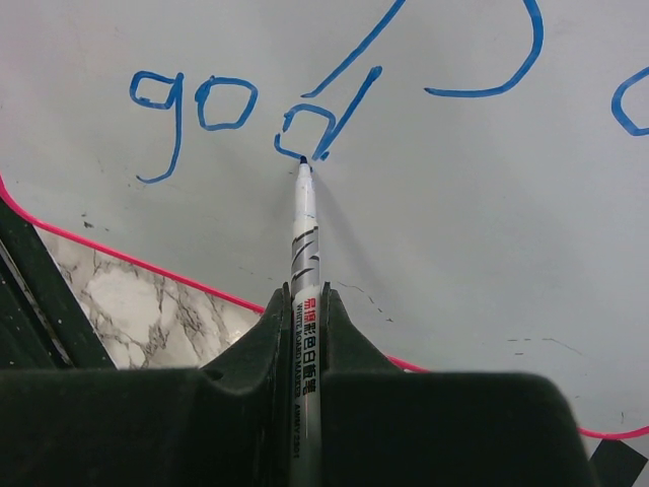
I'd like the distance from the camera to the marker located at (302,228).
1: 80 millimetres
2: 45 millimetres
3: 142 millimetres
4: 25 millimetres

3: 142 millimetres

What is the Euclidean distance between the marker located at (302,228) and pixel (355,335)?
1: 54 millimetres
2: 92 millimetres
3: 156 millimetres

1: 54 millimetres

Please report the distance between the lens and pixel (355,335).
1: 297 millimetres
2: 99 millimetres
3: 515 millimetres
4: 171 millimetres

2: 99 millimetres

